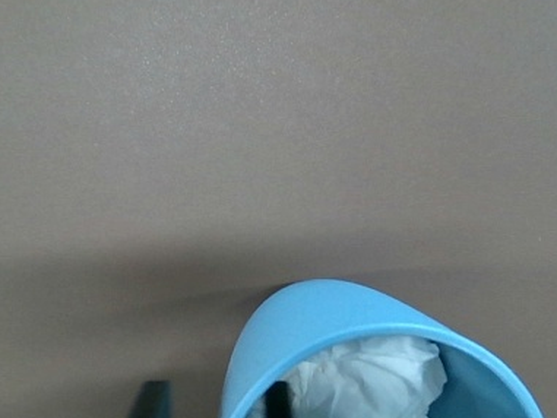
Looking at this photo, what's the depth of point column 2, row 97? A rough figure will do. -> 21 cm
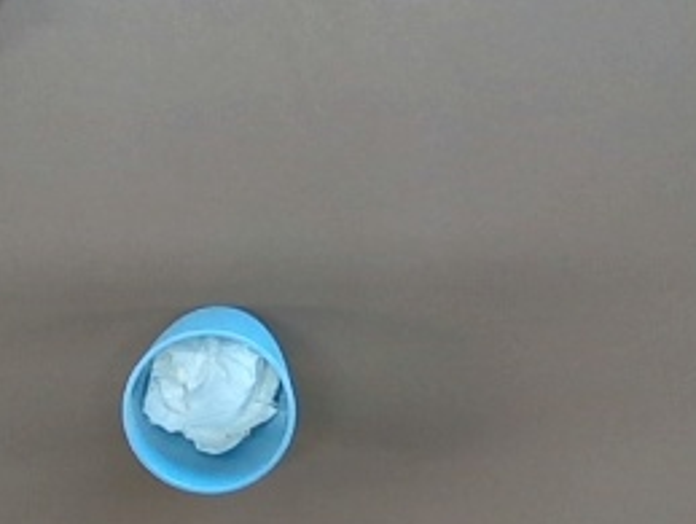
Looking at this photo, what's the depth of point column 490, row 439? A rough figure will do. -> 59 cm
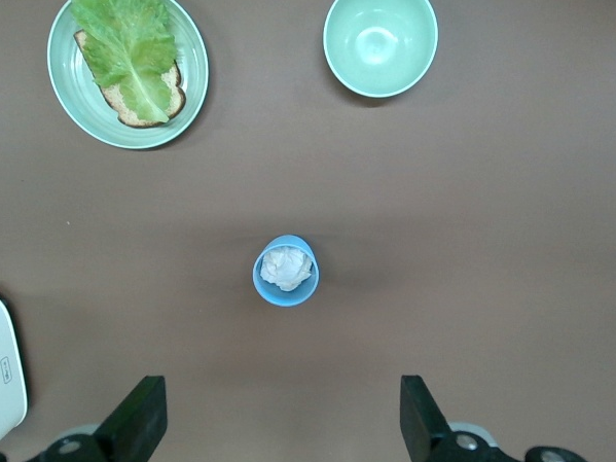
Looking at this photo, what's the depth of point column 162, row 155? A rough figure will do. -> 55 cm
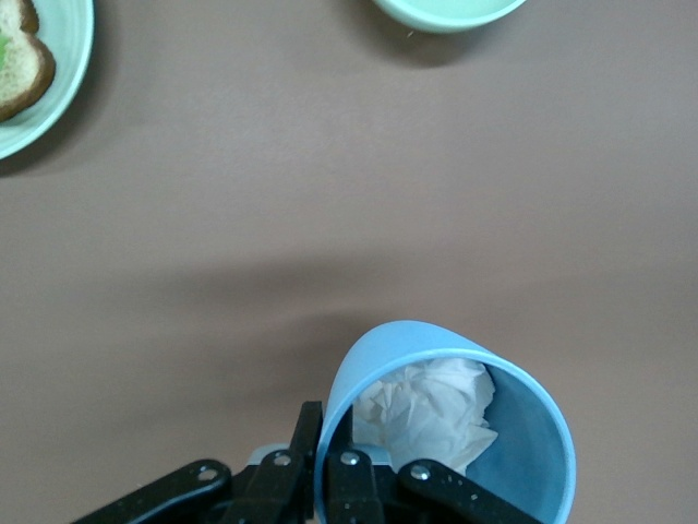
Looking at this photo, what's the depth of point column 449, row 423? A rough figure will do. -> 16 cm
